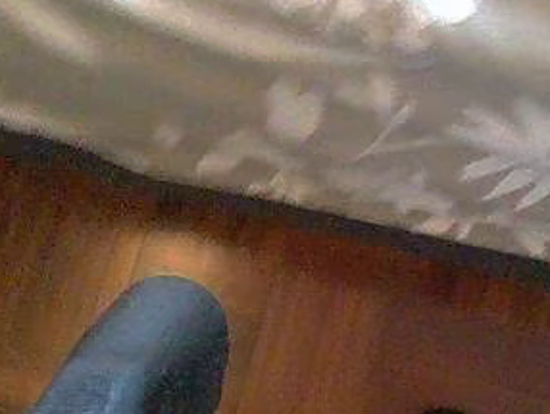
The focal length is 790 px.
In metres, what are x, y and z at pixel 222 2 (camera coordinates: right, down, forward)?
(-0.019, -0.077, 0.308)

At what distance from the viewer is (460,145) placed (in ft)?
1.11

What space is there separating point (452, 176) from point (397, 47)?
0.09 m

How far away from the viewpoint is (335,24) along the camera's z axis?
296 mm

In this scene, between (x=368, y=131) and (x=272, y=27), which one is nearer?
(x=272, y=27)

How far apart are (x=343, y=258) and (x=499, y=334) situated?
15.2 cm

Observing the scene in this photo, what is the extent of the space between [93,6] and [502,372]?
1.522 ft

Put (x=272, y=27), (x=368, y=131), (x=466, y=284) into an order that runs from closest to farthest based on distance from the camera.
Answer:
(x=272, y=27), (x=368, y=131), (x=466, y=284)

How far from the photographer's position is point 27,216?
2.431ft

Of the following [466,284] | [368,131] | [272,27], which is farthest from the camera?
[466,284]

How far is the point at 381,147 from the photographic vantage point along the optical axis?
360mm

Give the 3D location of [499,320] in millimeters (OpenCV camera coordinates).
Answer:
(195, 100, 645)

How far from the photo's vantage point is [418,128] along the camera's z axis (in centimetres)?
33.6

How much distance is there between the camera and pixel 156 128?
398 millimetres

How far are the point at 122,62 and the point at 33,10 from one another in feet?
0.13

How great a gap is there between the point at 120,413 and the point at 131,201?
0.66 meters

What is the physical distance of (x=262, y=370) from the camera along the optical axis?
2.212ft

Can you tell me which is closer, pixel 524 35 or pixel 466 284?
pixel 524 35

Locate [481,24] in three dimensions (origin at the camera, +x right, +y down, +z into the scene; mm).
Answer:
(74, -66, 275)

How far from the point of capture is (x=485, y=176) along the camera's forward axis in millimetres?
355

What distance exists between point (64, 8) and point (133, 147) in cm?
10.9

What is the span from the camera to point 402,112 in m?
0.33
